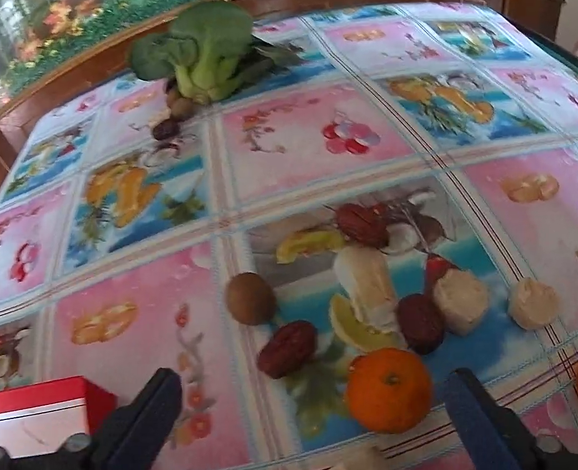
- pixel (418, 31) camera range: 0.360 m
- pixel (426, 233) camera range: 0.172 m
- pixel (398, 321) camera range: 0.135 m
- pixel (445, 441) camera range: 0.107 m
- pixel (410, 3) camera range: 0.414 m
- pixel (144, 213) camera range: 0.223 m
